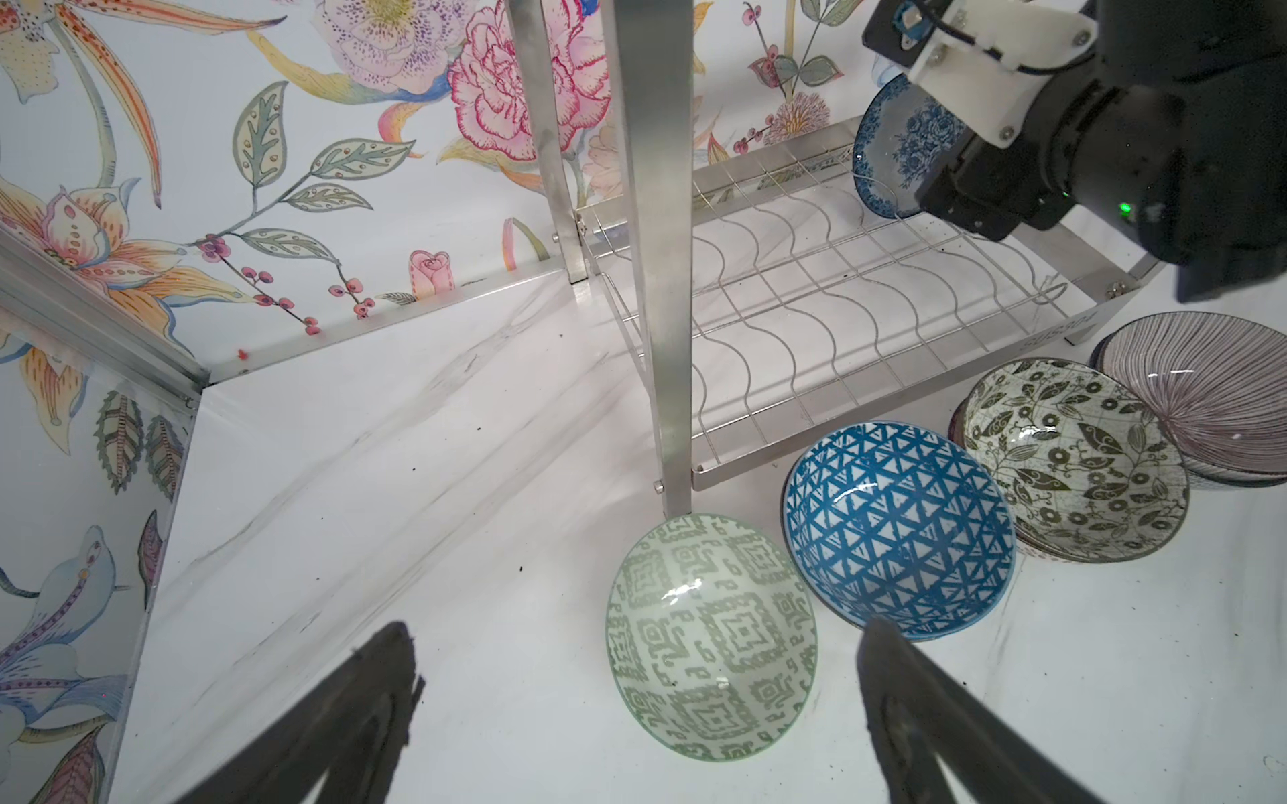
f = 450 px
Which half of the photo would a careless crop have to discard to lose the blue floral bowl at [895, 514], right or left?

right

If the photo were mistakenly rotated 180 degrees and then flipped top-to-bottom, which side of centre would the blue floral bowl at [895, 514] be on, left or right?

left

